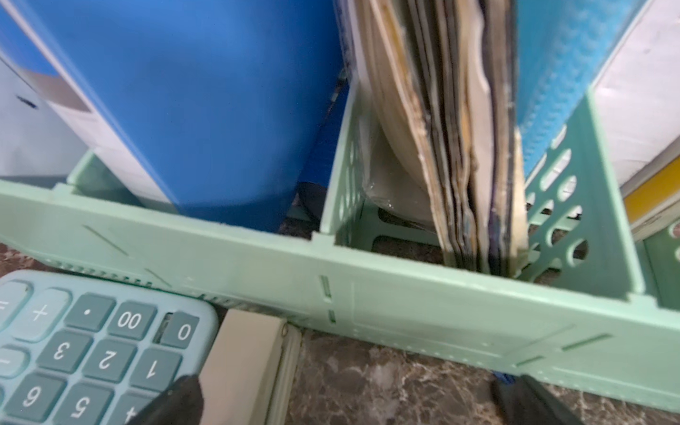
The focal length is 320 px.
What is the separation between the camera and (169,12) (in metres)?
0.081

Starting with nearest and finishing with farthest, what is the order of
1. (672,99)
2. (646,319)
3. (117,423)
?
(646,319), (672,99), (117,423)

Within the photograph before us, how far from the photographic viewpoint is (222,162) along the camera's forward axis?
11.8 cm

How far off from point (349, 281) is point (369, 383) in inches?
3.14

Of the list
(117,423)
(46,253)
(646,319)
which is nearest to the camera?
(646,319)

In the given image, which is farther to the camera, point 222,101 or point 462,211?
point 222,101

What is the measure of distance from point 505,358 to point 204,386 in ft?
0.382

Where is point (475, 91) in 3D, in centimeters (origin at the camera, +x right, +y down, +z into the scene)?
(2.6, -2.2, 6.1)

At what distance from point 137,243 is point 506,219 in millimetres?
117

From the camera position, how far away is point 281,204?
0.568 ft

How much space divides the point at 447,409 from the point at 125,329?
14.9 centimetres

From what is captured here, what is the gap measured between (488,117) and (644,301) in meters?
0.060

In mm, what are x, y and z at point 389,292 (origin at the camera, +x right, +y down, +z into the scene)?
(15, 23, 96)

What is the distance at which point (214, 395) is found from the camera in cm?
11.8

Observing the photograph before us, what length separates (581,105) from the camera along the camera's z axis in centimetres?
11.1

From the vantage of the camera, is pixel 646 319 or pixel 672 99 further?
pixel 672 99

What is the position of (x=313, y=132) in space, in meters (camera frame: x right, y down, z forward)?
(-0.015, -0.043, 0.185)

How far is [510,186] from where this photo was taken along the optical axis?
0.080 m

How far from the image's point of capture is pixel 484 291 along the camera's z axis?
81mm

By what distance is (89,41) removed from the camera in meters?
0.068

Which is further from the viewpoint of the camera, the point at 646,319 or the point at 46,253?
the point at 46,253

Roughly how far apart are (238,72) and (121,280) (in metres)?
0.117

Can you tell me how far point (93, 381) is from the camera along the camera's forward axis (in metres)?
0.137
